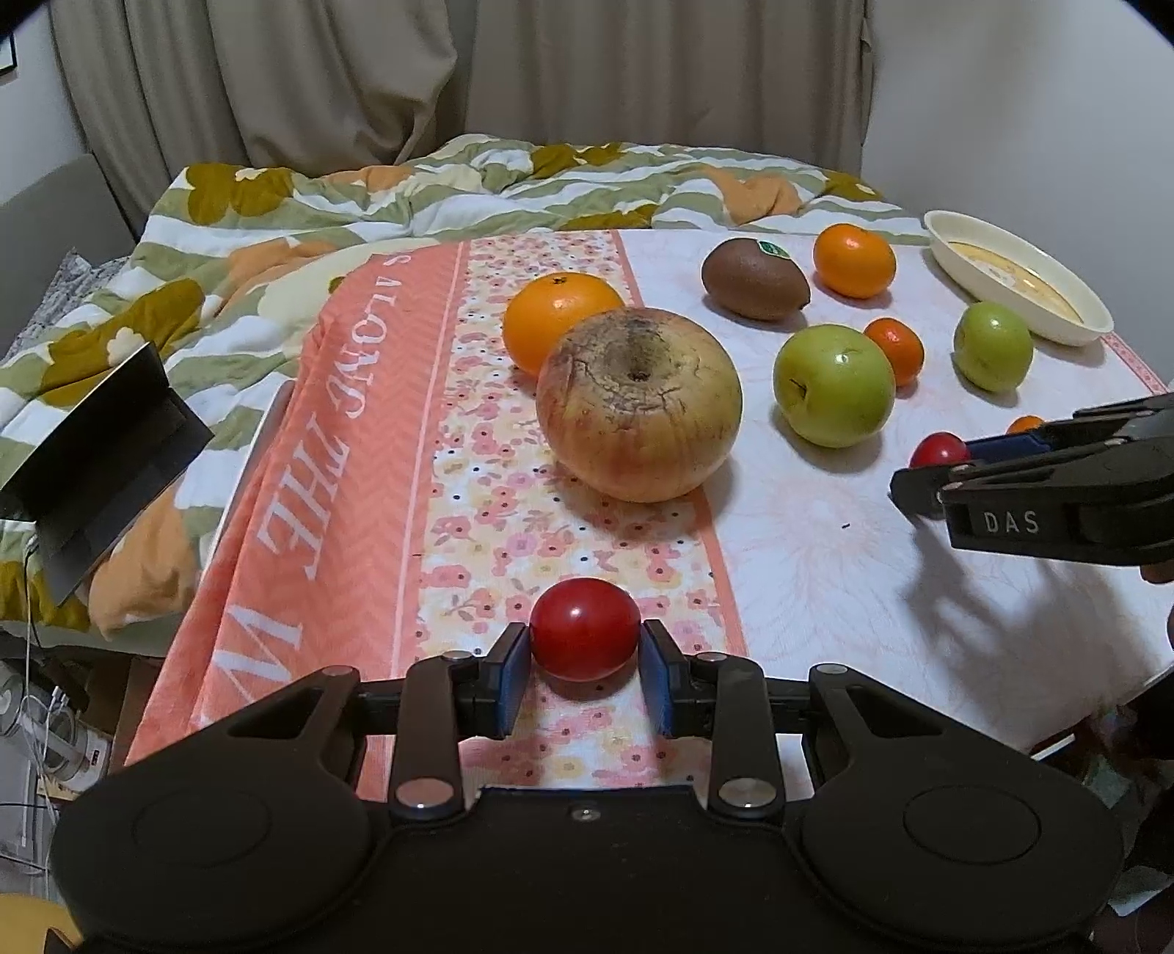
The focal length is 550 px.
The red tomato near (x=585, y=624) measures 30 millimeters across.
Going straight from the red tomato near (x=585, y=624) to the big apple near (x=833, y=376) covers 140 millimeters.
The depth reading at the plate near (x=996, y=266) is 378 millimeters.
